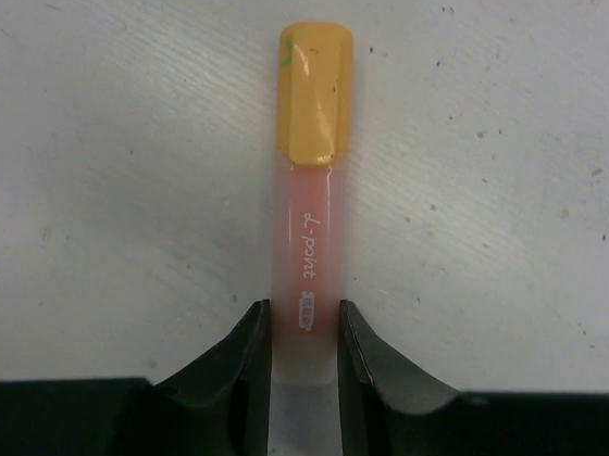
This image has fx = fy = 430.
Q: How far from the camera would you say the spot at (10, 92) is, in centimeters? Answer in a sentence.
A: From where the picture was taken, the spot at (10, 92) is about 15.2cm away.
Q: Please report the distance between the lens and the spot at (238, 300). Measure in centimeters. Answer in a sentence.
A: From where the picture was taken, the spot at (238, 300) is about 15.5cm away.
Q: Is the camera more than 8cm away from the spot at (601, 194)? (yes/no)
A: Yes.
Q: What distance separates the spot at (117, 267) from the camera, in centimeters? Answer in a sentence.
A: The distance from the camera to the spot at (117, 267) is 15.5cm.
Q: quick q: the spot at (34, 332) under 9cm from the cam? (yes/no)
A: No.
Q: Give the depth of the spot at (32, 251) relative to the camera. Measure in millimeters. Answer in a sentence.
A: Relative to the camera, the spot at (32, 251) sits at a depth of 155mm.
